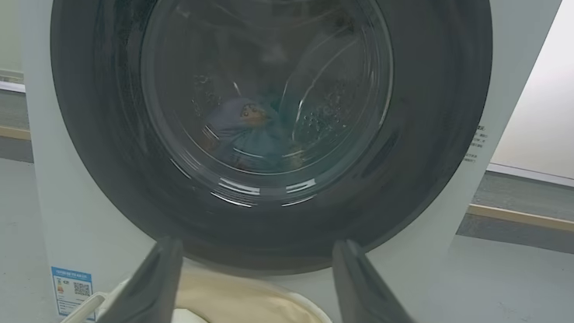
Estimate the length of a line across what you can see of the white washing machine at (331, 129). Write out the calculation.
True span ≈ 59.5 cm
Edges: (31, 129), (503, 129)
Span in pixels = 503 - 31 = 472 px
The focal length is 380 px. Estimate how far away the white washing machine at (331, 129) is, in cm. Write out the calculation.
Distance = focal length · true span / span in pixels = 380 · 59.5 / 472 = 47.9 cm
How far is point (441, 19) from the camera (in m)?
0.380
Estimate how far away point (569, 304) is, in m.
0.990
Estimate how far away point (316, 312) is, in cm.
53.1
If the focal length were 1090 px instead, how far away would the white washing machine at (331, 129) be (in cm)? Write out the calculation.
Distance = focal length · true span / span in pixels = 1090 · 59.5 / 472 = 137.4 cm
